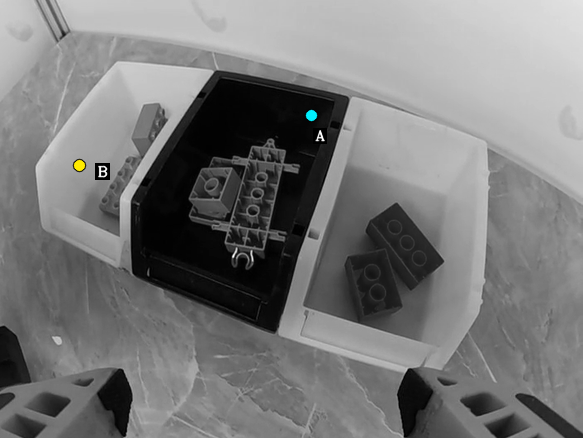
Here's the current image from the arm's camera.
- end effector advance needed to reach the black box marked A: 0.227m
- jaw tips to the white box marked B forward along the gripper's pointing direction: 0.238m
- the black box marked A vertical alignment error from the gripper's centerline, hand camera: 0.035m up
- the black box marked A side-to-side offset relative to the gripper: 0.041m right
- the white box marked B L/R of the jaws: Left
